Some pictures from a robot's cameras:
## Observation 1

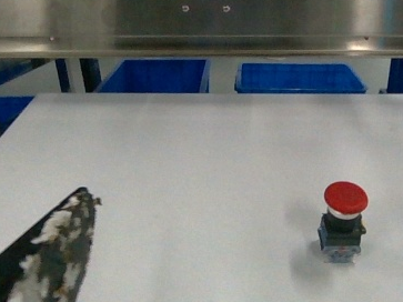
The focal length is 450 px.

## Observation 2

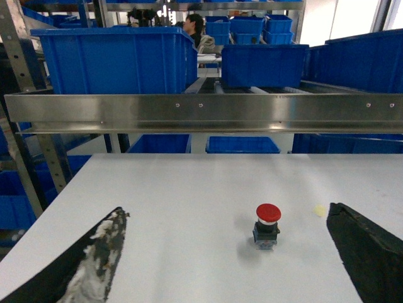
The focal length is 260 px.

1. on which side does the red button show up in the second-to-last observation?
right
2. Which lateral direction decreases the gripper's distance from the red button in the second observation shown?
right
